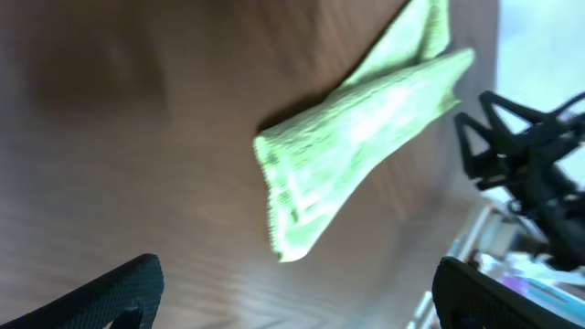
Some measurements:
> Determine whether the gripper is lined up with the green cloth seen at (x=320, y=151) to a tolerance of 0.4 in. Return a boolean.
False
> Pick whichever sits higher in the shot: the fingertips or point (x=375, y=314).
The fingertips
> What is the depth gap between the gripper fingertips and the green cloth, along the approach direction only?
4.7 in
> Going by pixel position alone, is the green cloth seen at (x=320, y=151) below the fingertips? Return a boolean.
False
